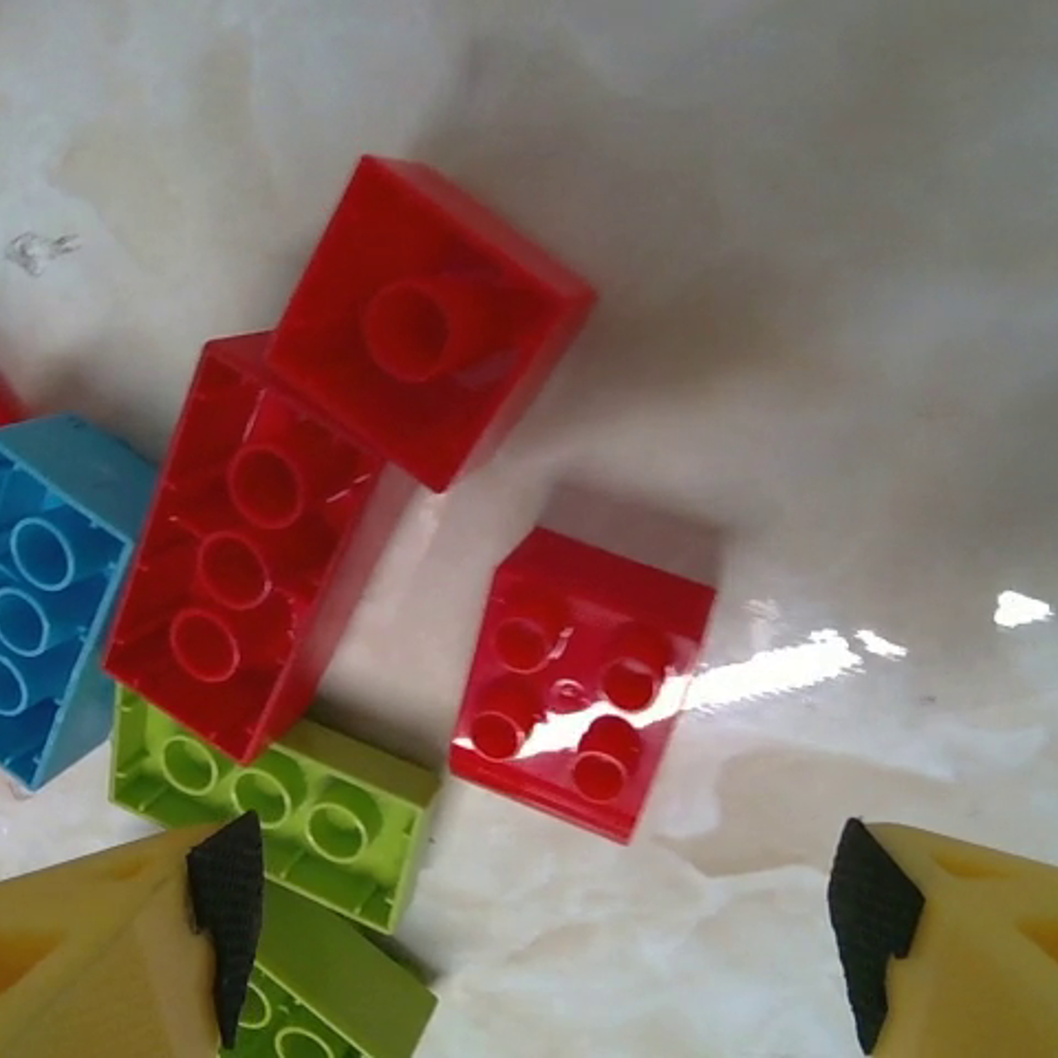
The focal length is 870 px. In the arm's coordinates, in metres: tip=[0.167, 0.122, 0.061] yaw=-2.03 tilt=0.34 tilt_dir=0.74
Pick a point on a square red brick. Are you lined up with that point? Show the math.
Square red brick: at (583, 684)
Where the gripper would land: (614, 717)
Error right in the picture ≈ -0.006 m
Error up in the picture ≈ 0.003 m
Picture right, in the arm's axes = (cos(yaw), sin(yaw)) = (cos(-2.03), sin(-2.03)) = (-0.443, -0.896)
Picture up, in the arm's axes = (-sin(yaw), cos(yaw)) = (0.896, -0.443)
Move = error right × picture right + error up × picture up = -0.006 × (-0.443, -0.896) + 0.003 × (0.896, -0.443) = (0.005, 0.004) m
Target = tip + move = (0.167, 0.122) + (0.005, 0.004) = (0.172, 0.126) m
Distance to move = √(0.005² + 0.004²) = 0.006 m
Lined up (within 0.02 m)? 0.006 < 0.02, so yes
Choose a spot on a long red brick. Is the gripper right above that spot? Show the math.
Long red brick: at (252, 574)
Where the gripper would land: (614, 717)
Error right in the picture ≈ -0.059 m
Error up in the picture ≈ 0.014 m
Picture right, in the arm's axes = (cos(yaw), sin(yaw)) = (cos(-2.03), sin(-2.03)) = (-0.443, -0.896)
Picture up, in the arm's axes = (-sin(yaw), cos(yaw)) = (0.896, -0.443)
Move = error right × picture right + error up × picture up = -0.059 × (-0.443, -0.896) + 0.014 × (0.896, -0.443) = (0.039, 0.047) m
Target = tip + move = (0.167, 0.122) + (0.039, 0.047) = (0.206, 0.169) m
Distance to move = √(0.039² + 0.047²) = 0.061 m
Lined up (within 0.02 m)? 0.061 ≥ 0.02, so no
